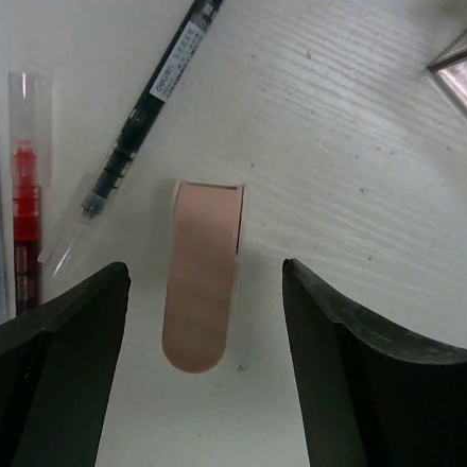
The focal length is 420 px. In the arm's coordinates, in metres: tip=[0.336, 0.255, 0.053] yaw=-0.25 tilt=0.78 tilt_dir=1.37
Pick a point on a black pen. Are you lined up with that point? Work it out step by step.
Black pen: at (159, 96)
Going straight down, the gripper lands at: (205, 269)
Gap right in the picture ≈ -0.017 m
Gap up in the picture ≈ 0.063 m
Picture right, in the arm's axes = (cos(yaw), sin(yaw)) = (cos(-0.25), sin(-0.25)) = (0.969, -0.247)
Picture up, in the arm's axes = (-sin(yaw), cos(yaw)) = (0.247, 0.969)
Move = gap right × picture right + gap up × picture up = -0.017 × (0.969, -0.247) + 0.063 × (0.247, 0.969) = (-0.001, 0.065) m
Goal = tip + move = (0.336, 0.255) + (-0.001, 0.065) = (0.335, 0.320) m
Distance to move = √((-0.001)² + 0.065²) = 0.065 m
Lined up (within 0.02 m)? 0.065 ≥ 0.02, so no
